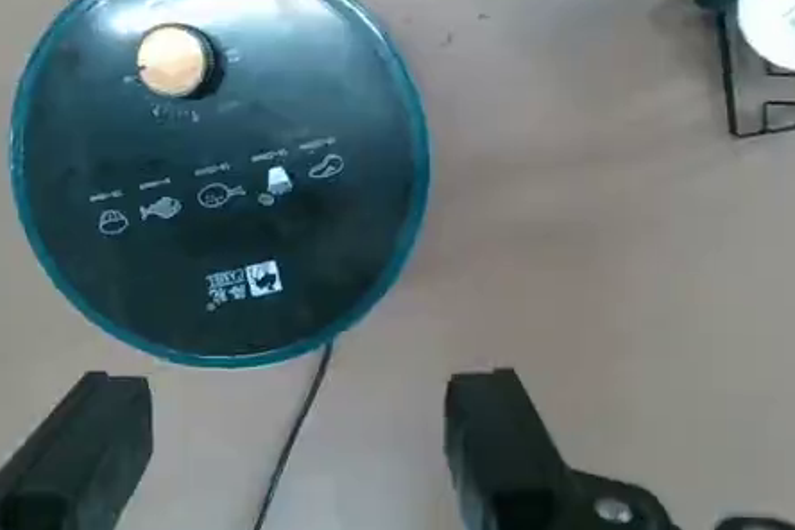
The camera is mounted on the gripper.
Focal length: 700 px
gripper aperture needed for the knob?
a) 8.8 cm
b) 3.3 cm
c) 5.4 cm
b
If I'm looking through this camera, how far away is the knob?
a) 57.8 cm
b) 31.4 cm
b
